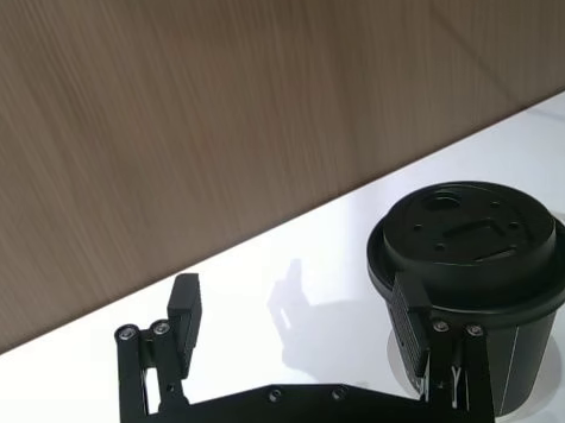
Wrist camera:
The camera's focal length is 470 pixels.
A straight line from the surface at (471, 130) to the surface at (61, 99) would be 40.3 cm long.
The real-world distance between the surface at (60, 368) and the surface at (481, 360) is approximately 30.6 cm.
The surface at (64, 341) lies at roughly 36.3 cm from the camera.
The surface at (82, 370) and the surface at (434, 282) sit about 26.7 cm from each other.
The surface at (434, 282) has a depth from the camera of 18.2 cm.
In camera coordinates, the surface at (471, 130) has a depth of 50.3 cm.
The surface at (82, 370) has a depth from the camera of 33.5 cm.
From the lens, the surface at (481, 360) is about 13.5 cm away.
